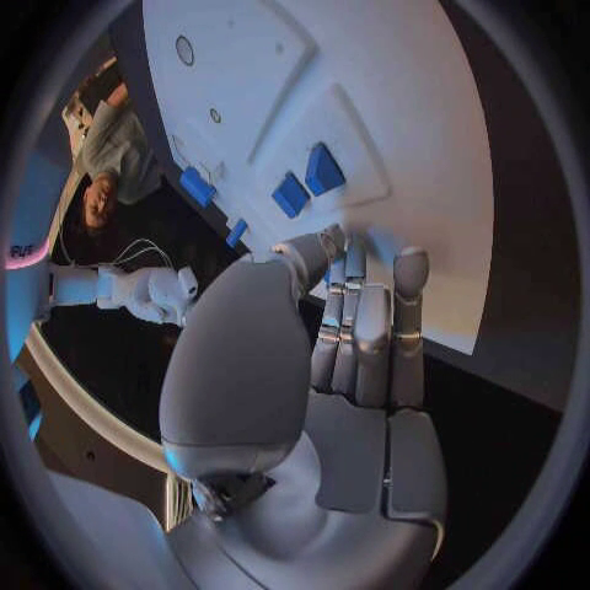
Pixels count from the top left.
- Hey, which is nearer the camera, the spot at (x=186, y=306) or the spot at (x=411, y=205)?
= spot at (x=411, y=205)
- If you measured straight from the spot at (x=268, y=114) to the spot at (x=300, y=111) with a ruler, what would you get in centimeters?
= 2.1
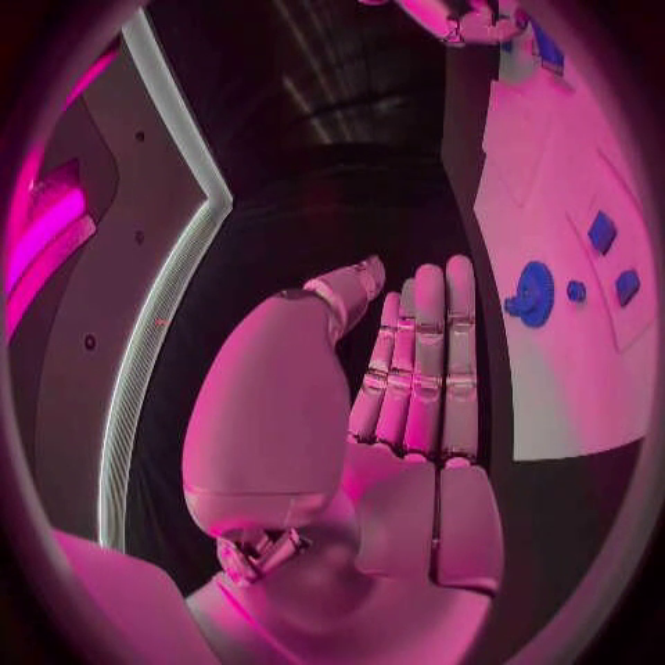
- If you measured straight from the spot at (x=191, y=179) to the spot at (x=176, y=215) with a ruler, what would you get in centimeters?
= 35.4
